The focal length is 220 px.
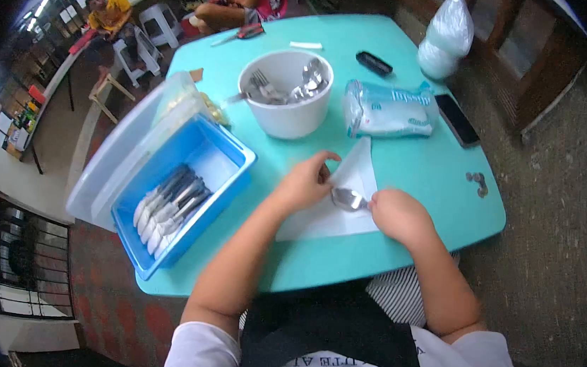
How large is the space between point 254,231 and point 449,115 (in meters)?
0.540

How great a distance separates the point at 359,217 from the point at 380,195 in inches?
2.87

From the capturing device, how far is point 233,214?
43.1 centimetres

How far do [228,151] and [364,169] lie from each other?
0.285 m

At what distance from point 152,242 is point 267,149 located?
12.01 inches

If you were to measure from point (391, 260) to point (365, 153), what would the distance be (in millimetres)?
215

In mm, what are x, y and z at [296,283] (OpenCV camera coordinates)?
(5, 168, 339)

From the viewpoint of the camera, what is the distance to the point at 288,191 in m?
0.325

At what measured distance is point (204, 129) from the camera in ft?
1.451

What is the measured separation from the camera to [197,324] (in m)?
0.226

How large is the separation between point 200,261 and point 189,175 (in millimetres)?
185

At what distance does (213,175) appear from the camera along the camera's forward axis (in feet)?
1.461

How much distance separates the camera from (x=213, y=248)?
0.413 meters

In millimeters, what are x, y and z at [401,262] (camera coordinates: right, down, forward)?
(198, 141, 342)

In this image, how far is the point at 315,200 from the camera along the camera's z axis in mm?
332

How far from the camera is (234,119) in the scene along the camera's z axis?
50.0cm

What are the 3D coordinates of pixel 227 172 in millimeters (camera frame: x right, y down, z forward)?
(-140, -25, 448)

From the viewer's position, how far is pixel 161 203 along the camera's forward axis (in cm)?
40.5
